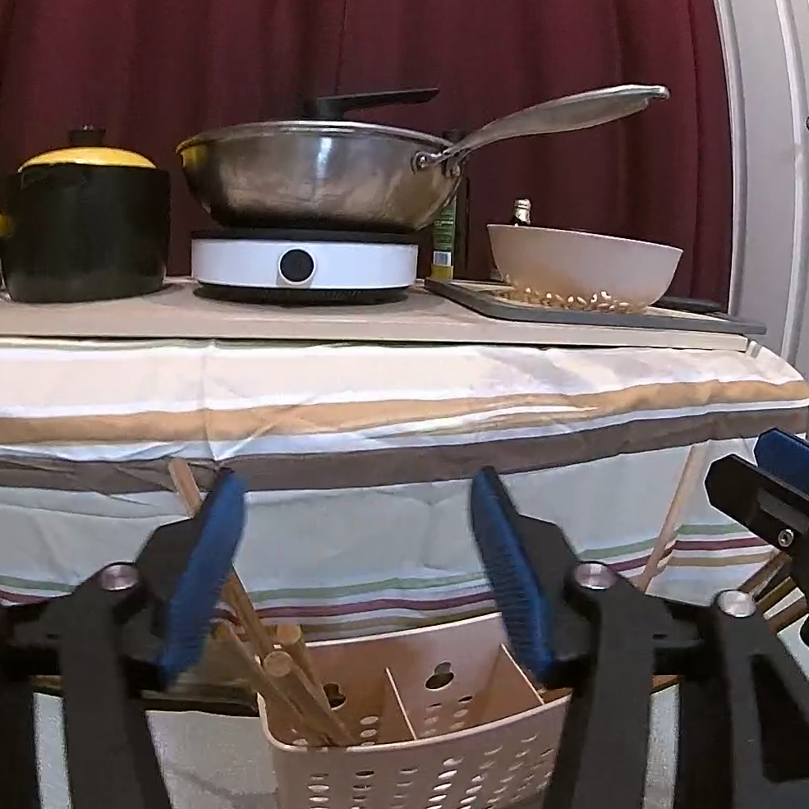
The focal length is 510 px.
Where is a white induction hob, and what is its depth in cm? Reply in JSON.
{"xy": [236, 265], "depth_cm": 45.7}
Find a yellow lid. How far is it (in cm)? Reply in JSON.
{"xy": [80, 153], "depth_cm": 44.6}
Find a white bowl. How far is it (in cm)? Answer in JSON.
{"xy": [578, 268], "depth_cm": 44.8}
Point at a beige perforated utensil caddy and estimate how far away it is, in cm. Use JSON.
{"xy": [450, 725], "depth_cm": 23.8}
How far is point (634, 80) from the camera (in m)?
0.784
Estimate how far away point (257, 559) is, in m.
0.359
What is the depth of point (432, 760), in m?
0.155
